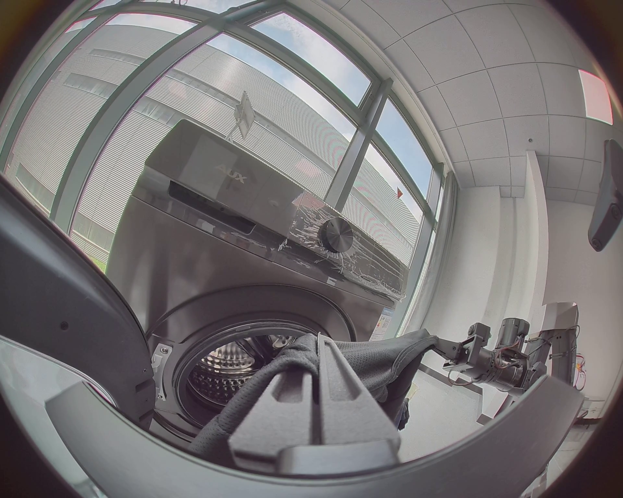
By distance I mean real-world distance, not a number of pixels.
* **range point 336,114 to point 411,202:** 1.291 meters
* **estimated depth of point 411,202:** 1.787 meters
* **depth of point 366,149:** 1.184 meters
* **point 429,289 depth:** 1.801 meters
